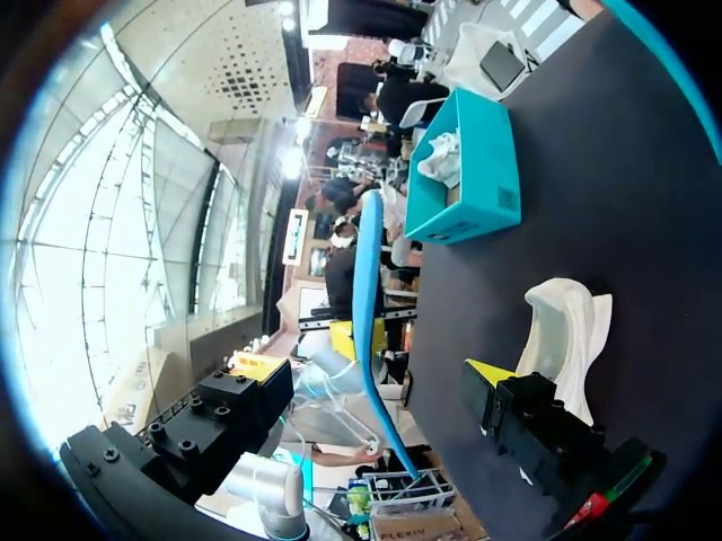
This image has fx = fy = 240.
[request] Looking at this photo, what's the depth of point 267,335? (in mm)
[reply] approx. 6773 mm
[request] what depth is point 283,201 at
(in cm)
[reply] approx. 659.8 cm
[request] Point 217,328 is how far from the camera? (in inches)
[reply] approx. 205.1 in
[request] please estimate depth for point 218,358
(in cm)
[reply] approx. 493.3 cm
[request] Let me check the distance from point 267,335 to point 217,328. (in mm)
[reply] approx. 1832 mm
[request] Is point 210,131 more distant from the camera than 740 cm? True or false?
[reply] false
